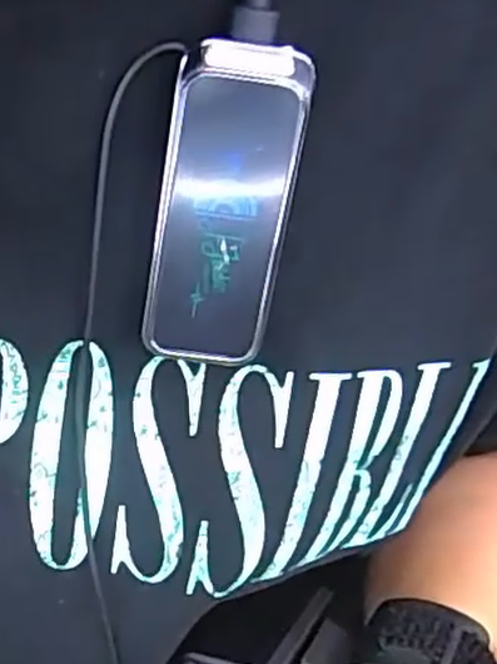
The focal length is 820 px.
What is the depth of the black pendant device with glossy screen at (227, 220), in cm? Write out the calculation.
Edges: (250, 42), (192, 360)
Actual span ≈ 6.7 cm
Apparent span = √((250 − 192)² + (360 − 42)²) = 323 px
Depth = focal length × actual span / apparent span = 820 × 6.7 / 323 = 17.0 cm
